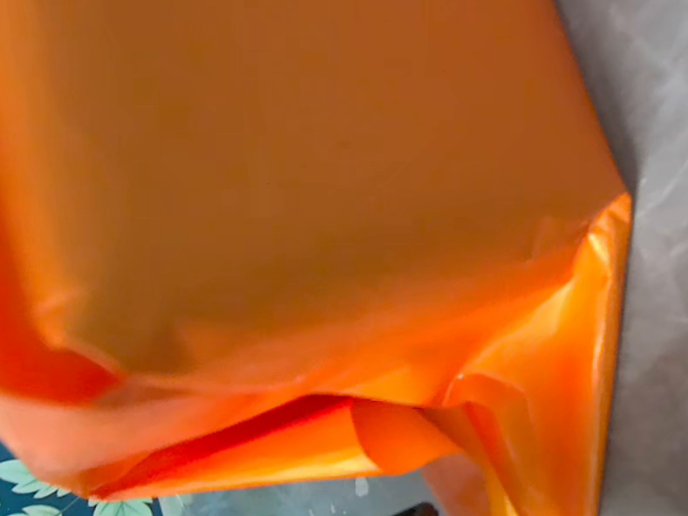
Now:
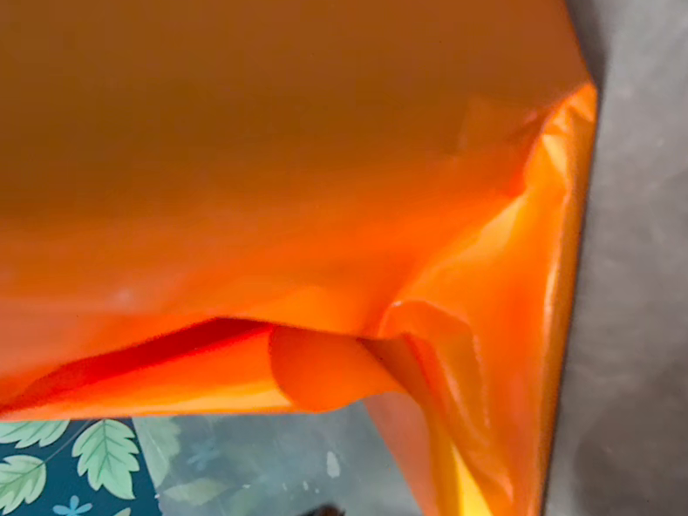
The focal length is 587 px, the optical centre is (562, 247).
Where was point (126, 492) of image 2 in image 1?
out of view
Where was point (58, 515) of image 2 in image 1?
out of view
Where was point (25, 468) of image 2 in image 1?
out of view
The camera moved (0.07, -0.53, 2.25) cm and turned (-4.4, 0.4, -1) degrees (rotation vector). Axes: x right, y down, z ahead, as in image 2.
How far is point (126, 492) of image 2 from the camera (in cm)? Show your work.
Match in image 1: out of view, so can't triangulate
Estimated depth ≈ 59.7 cm
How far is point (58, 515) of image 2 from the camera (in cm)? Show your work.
Match in image 1: out of view, so can't triangulate
Estimated depth ≈ 56.3 cm
